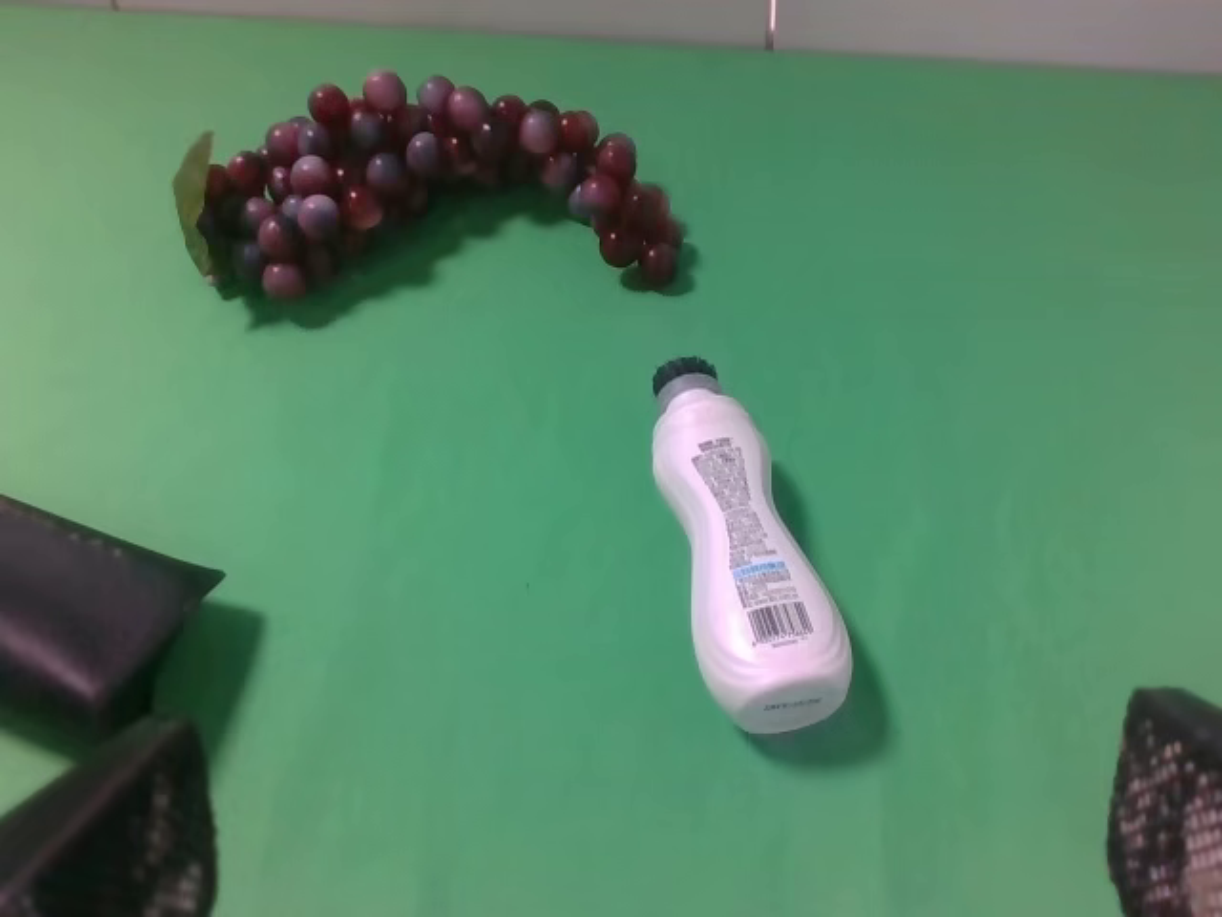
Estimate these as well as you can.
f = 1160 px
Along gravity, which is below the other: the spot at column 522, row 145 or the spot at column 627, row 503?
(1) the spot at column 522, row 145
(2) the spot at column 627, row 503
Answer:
2
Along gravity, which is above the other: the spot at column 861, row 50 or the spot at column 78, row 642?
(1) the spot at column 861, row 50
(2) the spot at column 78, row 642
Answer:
2
